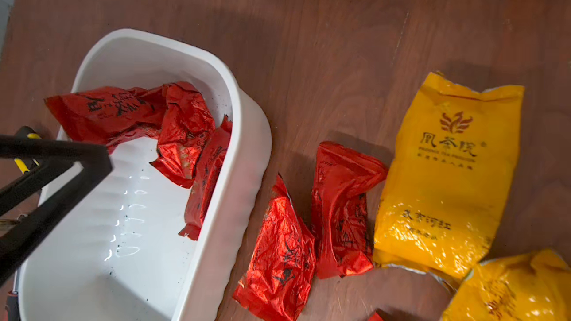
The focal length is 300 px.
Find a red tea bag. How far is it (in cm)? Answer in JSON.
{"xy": [272, 292], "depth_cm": 21.8}
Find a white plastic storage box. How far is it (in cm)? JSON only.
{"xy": [121, 287], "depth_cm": 29.0}
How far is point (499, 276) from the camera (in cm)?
14.5
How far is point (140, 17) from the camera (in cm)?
30.3
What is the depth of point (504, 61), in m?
0.19
